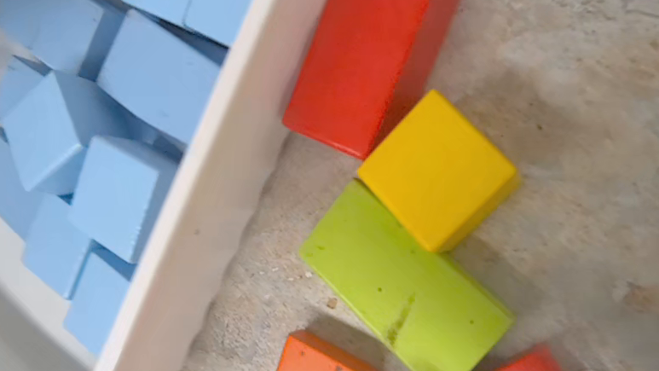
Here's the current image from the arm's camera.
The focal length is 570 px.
1. How much jaw opening does the yellow block at pixel column 441, row 176 require? (in millimeters) Roughly is fine. Return JSON.
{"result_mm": 33}
2. How far is the green block at pixel column 429, row 311 located from the yellow block at pixel column 441, row 176? (in millimeters) Roughly is fine. Return JSON.
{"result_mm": 39}
